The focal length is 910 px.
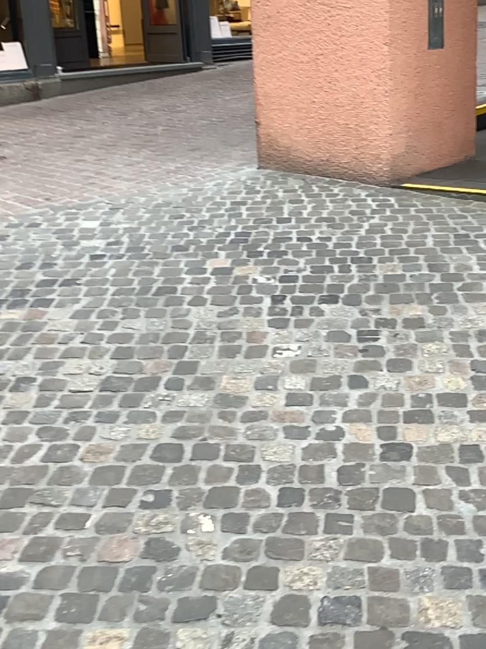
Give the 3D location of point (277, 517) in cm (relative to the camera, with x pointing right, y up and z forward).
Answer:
(9, -50, 241)

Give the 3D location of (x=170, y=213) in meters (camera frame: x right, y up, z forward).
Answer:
(-0.39, 0.60, 4.90)

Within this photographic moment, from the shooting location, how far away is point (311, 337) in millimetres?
3332

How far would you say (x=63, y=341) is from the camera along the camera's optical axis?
346 cm

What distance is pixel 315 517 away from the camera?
7.85 feet

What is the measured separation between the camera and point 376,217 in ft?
14.9

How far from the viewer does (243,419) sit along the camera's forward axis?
2.86 meters

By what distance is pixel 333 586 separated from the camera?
2156mm

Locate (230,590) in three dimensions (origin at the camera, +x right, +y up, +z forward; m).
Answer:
(-0.03, -0.61, 2.18)

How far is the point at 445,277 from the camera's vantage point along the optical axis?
3759mm

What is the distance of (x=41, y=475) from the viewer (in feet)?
8.81

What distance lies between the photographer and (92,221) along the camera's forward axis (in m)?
4.83
